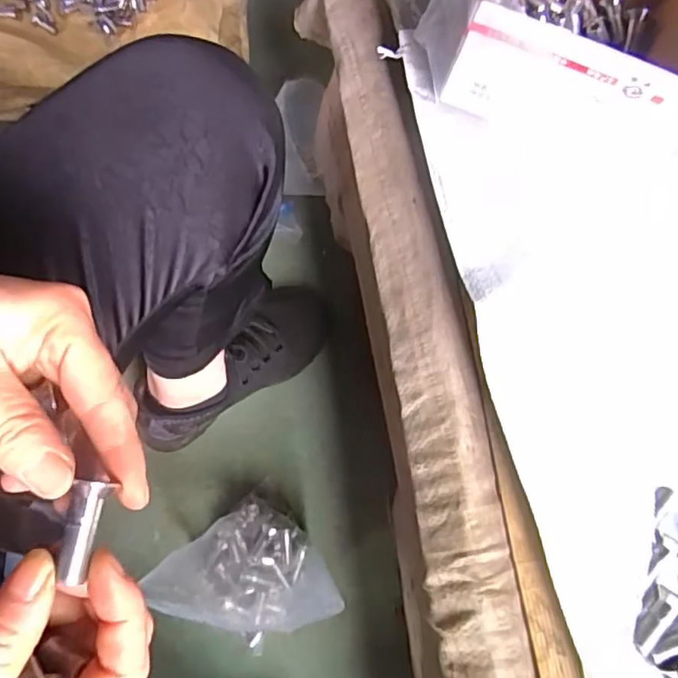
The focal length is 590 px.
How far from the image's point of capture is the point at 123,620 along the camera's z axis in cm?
20.4

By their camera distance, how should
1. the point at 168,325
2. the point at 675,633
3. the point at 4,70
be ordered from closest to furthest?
the point at 675,633
the point at 168,325
the point at 4,70

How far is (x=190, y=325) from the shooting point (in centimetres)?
44.9

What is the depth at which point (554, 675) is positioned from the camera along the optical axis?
1.089ft

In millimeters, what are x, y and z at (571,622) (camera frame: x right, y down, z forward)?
(122, 148, 327)

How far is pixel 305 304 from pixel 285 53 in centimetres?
45.1

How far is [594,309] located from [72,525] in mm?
313

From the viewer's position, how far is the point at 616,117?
13.99 inches

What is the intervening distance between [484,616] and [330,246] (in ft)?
1.59

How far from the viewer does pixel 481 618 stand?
1.134ft

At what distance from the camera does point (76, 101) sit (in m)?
0.30

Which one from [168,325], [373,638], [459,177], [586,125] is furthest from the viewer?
[373,638]

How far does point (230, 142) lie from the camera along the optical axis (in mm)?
311

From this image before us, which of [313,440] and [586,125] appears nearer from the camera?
[586,125]

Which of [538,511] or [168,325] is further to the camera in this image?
[168,325]

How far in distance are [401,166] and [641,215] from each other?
0.16 meters

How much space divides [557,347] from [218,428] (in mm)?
416

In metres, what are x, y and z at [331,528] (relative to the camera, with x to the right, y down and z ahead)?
(-0.008, 0.200, 0.645)

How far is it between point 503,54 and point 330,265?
0.41 m

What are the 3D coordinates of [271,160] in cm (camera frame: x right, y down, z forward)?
(-3.9, -10.4, 33.3)

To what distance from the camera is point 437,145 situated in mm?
406

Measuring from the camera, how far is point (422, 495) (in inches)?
14.99

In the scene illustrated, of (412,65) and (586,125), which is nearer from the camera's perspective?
(586,125)
